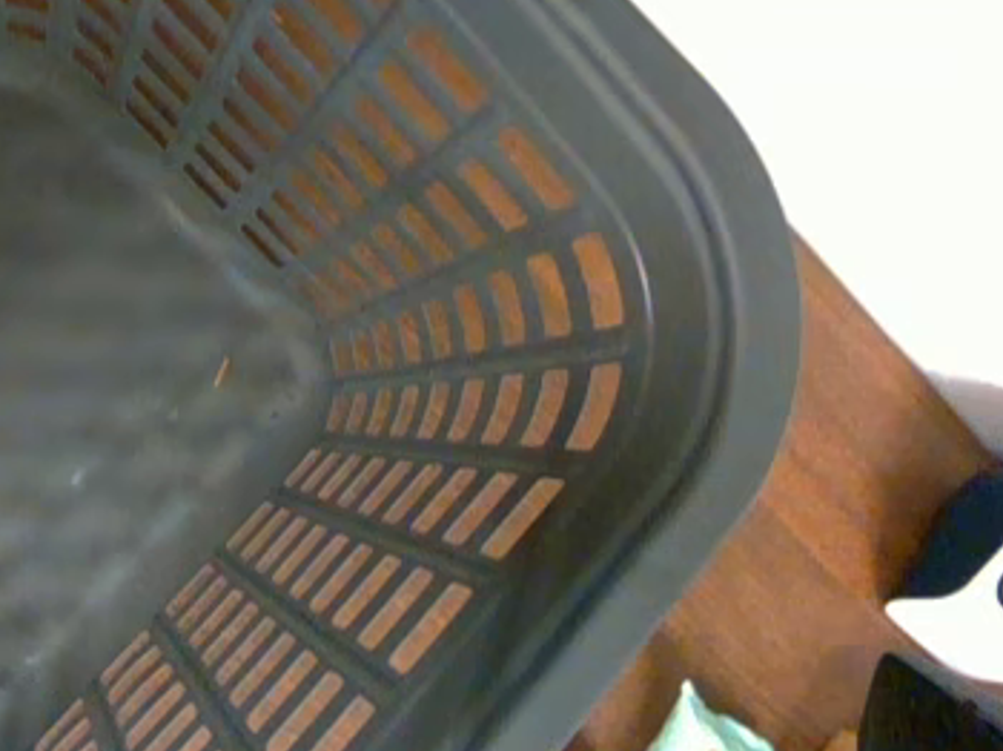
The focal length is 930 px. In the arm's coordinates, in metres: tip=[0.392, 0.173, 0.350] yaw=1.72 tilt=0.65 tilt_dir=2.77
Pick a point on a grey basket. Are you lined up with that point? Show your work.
Grey basket: at (187, 382)
Spot straight below the gripper: (139, 528)
Offset right in the picture ≈ 0.019 m
Offset up in the picture ≈ 0.065 m
Picture right, in the arm's axes = (cos(yaw), sin(yaw)) = (cos(1.72), sin(1.72)) = (-0.149, 0.989)
Picture up, in the arm's axes = (-sin(yaw), cos(yaw)) = (-0.989, -0.149)
Move = offset right × picture right + offset up × picture up = 0.019 × (-0.149, 0.989) + 0.065 × (-0.989, -0.149) = (-0.067, 0.009) m
Goal = tip + move = (0.392, 0.173) + (-0.067, 0.009) = (0.325, 0.182) m
Distance to move = √((-0.067)² + 0.009²) = 0.068 m
Lined up (within 0.02 m)? 0.068 ≥ 0.02, so no
